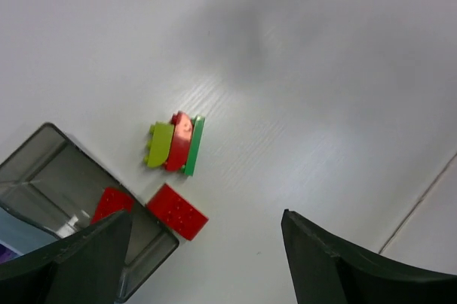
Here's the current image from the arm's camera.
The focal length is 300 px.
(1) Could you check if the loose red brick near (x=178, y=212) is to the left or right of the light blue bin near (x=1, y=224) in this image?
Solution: right
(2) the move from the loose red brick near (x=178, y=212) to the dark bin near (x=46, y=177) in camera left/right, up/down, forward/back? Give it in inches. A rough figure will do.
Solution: left 6 in, up 1 in and forward 0 in
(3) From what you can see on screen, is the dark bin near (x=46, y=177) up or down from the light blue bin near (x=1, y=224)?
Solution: up
